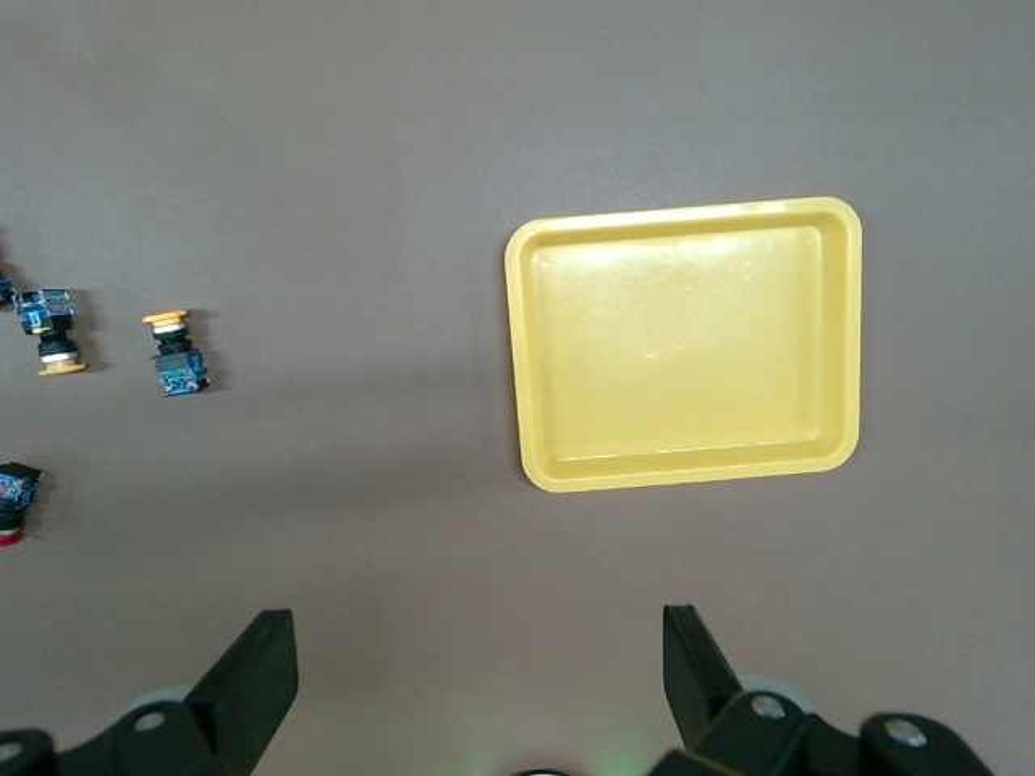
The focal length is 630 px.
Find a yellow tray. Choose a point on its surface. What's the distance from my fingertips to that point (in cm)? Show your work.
Where the fingertips would meet: at (480, 618), depth ~ 16.4 cm
Yellow tray: at (684, 338), depth ~ 61.6 cm
Ahead = object depth - fingertip depth = 61.6 - 16.4 = 45.2 cm
Right of the fingertips ~ 17.2 cm
Down from the fingertips ~ -11.1 cm
Distance = sqrt(ahead**2 + right**2 + down**2) = sqrt(45.2**2 + 17.2**2 + (-11.1)**2) = 49.6 cm
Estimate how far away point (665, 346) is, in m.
0.617
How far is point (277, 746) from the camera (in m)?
0.705
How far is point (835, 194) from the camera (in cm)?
59.0
